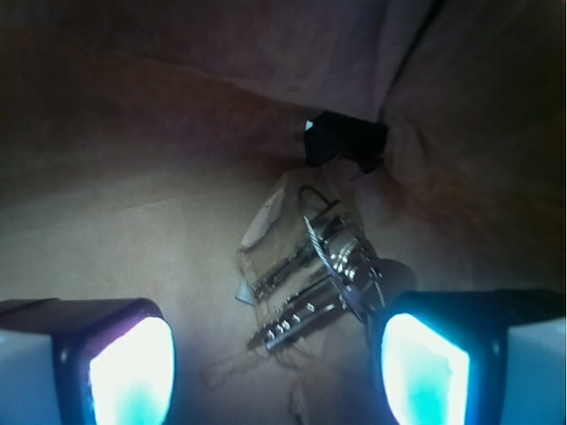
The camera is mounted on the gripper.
Depth reading at the spot at (x=210, y=263) in inches? No need to be exact. Reply in plain English. -> About 4 in from the camera.
Not the pixel distance, the real one: how far is the spot at (x=210, y=263) from the spot at (x=500, y=210) in inches? No need to be exact. Reply in plain English. -> approx 4 in
From where this photo was taken, how far away is the spot at (x=500, y=210) in inches? No need to be exact. Reply in plain English. -> 3 in.
Tell me the distance between the camera and the spot at (x=402, y=227). (in inches) No need to be exact. Reply in plain English. -> 5 in.
Judging by depth only, is the spot at (x=259, y=132) nearer to the viewer than the spot at (x=58, y=291)? (yes/no) -> No
Tell me the distance between the camera and the spot at (x=299, y=308). (in inches) No need to be exact. Reply in plain English. -> Its depth is about 4 in.
how far away is the spot at (x=257, y=285) from the camera in this shot
(in inches) No need to be exact. Reply in plain English. -> Roughly 4 in.
What's the spatial distance between the spot at (x=58, y=291) and the spot at (x=402, y=227) in inches? No need to be exact. Reply in plain English. -> About 5 in apart.
